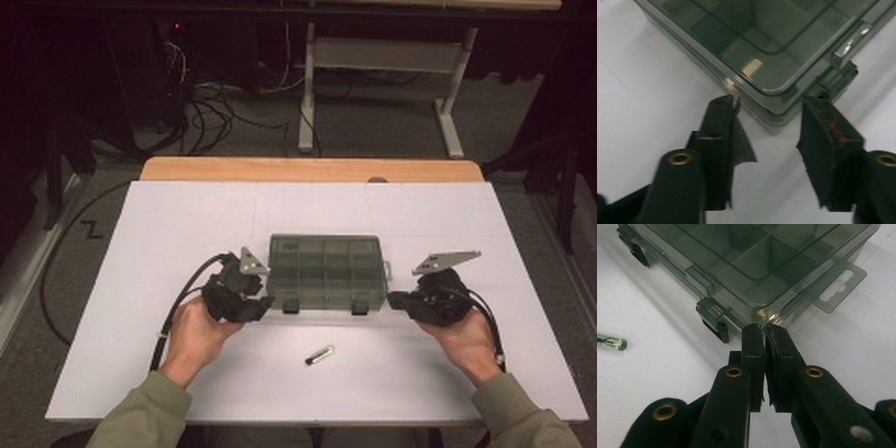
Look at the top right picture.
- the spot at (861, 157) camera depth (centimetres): 8
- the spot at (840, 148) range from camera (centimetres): 8
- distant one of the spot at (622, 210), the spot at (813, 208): spot at (813, 208)
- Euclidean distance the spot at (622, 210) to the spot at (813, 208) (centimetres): 17
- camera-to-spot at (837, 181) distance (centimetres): 8
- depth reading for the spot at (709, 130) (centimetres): 9
